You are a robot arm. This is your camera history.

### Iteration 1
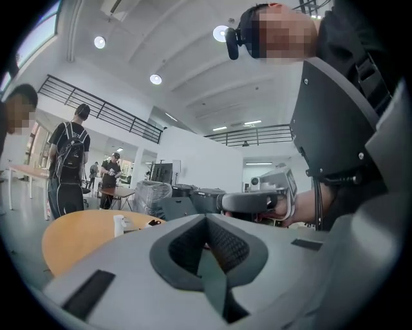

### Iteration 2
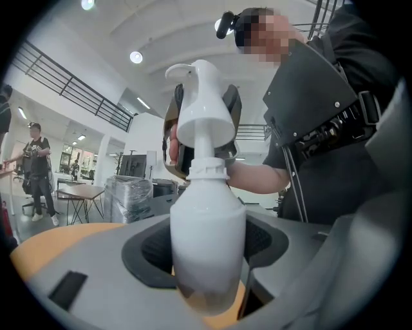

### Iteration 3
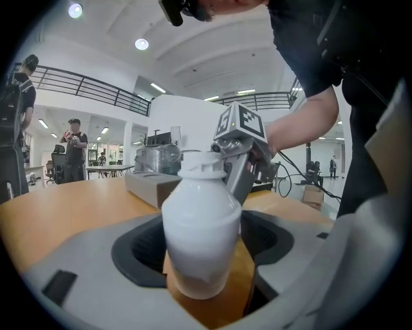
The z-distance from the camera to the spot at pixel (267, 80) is 5.51 meters.
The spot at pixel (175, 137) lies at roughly 3.54 meters from the camera.
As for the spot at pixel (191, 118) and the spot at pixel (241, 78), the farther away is the spot at pixel (241, 78).
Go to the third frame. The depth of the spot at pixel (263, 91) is 4.33 meters.
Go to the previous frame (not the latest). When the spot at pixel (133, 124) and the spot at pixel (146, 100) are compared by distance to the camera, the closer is the spot at pixel (133, 124).
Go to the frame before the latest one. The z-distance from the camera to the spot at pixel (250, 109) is 7.04 meters.
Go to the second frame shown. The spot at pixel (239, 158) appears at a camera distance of 6.13 meters.
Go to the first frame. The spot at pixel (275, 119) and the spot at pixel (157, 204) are 9.77 meters apart.
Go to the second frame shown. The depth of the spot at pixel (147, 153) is 3.19 meters.
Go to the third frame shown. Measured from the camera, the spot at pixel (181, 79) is 6.18 meters away.
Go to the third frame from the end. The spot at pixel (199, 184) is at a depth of 3.79 meters.
